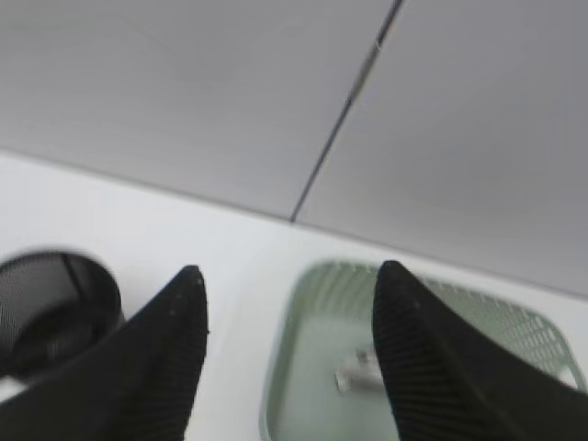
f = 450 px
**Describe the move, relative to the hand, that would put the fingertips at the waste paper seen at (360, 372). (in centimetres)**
5.4 cm to the right; 18.1 cm down; 15.4 cm forward.

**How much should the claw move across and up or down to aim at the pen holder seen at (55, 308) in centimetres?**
15.6 cm to the left; 11.7 cm down.

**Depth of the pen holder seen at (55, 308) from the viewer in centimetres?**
Approx. 30.5 cm.

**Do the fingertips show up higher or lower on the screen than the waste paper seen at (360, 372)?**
Higher.

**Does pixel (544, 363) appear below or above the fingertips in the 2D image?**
Below.

